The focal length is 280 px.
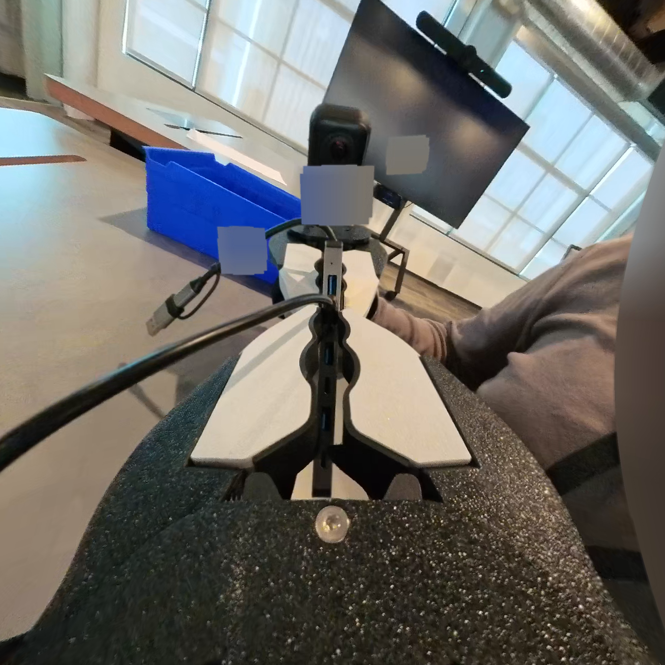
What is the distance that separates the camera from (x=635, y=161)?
145.79 inches

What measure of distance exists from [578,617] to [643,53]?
5.065 m

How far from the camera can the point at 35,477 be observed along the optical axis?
145 mm

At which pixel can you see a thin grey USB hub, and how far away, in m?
(326, 388), 0.128 m

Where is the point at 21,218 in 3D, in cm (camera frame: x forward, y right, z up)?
(29.4, -32.8, 12.0)

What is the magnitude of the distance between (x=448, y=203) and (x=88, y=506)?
3.160 metres

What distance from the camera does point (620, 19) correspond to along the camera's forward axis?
273.4cm

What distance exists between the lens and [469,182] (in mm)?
2619

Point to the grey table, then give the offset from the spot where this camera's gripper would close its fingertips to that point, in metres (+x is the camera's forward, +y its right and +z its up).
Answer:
[72, 251], offset (0.147, -0.270, 0.074)

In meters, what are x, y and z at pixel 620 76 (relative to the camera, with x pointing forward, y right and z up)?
(2.706, 2.789, 2.484)

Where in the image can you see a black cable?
[180,349]

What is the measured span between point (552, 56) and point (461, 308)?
2.952 meters

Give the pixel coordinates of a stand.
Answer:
(396, 231)

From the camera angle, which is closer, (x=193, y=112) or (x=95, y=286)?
(x=95, y=286)

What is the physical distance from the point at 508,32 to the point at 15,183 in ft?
14.564

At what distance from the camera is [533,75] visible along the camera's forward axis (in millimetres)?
3230

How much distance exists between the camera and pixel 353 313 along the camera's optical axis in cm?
11.8

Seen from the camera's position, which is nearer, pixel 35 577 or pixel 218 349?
pixel 35 577

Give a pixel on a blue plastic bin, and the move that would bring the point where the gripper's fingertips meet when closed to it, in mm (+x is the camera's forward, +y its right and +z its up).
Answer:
(201, 201), offset (225, -172, 162)

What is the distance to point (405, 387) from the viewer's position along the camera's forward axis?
0.268ft

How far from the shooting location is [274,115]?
11.099 ft

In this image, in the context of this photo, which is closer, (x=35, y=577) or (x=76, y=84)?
(x=35, y=577)
